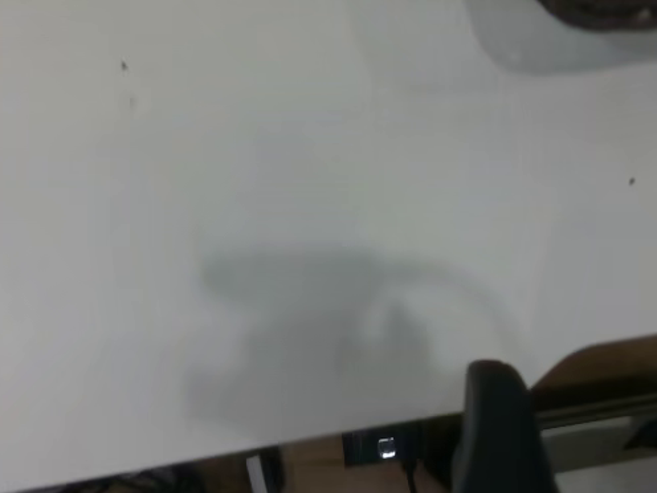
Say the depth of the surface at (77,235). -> ~46.7 cm.
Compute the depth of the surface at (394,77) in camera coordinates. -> ~46.7 cm.
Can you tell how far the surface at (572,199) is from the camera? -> ~46.6 cm.
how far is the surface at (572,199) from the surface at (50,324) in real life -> ~30.6 cm.
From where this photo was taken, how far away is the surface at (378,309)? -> ~46.5 cm.
